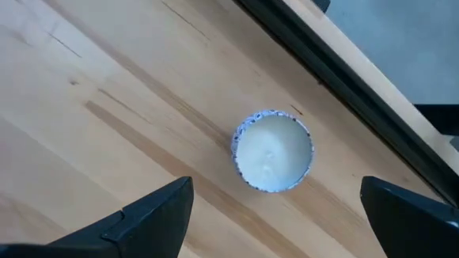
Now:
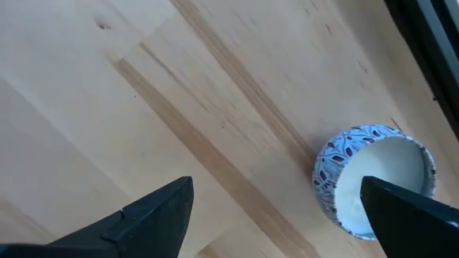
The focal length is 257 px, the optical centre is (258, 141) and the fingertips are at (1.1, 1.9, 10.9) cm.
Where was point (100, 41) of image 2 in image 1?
[73, 92]
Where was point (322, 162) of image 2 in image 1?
[232, 143]
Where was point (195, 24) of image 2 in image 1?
[131, 68]
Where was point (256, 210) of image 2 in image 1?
[202, 189]
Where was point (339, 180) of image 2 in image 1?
[237, 152]
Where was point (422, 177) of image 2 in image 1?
[306, 140]
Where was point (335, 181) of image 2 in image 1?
[234, 152]
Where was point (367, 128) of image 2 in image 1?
[255, 113]
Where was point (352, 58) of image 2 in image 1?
[246, 68]
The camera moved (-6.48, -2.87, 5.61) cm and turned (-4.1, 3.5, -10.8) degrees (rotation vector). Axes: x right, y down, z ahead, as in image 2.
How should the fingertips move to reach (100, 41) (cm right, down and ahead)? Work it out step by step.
Same point in image 1: (73, 92)
Lens distortion: small
Corrected for the turn = (73, 92) rotated by (4.1, -3.5, 10.8) degrees = (59, 32)
Shift in x = 59 - 100 = -41 px
Pixels from centre = 59 - 258 = -199 px
Depth = (focal length × move right - pixels from centre × move ahead) / shift = (257 × (-6.48) - (-199) × 5.61) / (-41) = (-1665.36 - (-1116.39)) / (-41) = -548.97 / (-41) = 13.4 cm
Right of the camera = (x - centre x) × depth / focal length = (100 - 258) × 13.4 / 257 = -8.2 cm
Down from the camera = (y - centre y) × depth / focal length = (41 - 141) × 13.4 / 257 = -5.2 cm
From the fingertips = (right, down, depth) - fingertips = (-8.2, -5.2, 13.4) - (1.1, 1.9, 10.9) = (-9.3, -7.1, 2.5) cm
Between the fingers? no
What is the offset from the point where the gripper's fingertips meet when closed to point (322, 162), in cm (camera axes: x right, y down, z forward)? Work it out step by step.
Same point in image 1: (232, 143)
Lens distortion: small
Corrected for the turn = (232, 143) rotated by (4.1, -3.5, 10.8) degrees = (218, 118)
Shift in x = 218 - 322 = -104 px
Pixels from centre = 218 - 258 = -40 px
Depth = (focal length × move right - pixels from centre × move ahead) / shift = (257 × (-6.48) - (-40) × 5.61) / (-104) = (-1665.36 - (-224.4)) / (-104) = -1440.96 / (-104) = 13.9 cm
Right of the camera = (x - centre x) × depth / focal length = (322 - 258) × 13.9 / 257 = 3.5 cm
Down from the camera = (y - centre y) × depth / focal length = (162 - 141) × 13.9 / 257 = 1.1 cm
From the fingertips = (right, down, depth) - fingertips = (3.5, 1.1, 13.9) - (1.1, 1.9, 10.9) = (2.4, -0.8, 3.0) cm
Between the fingers? no
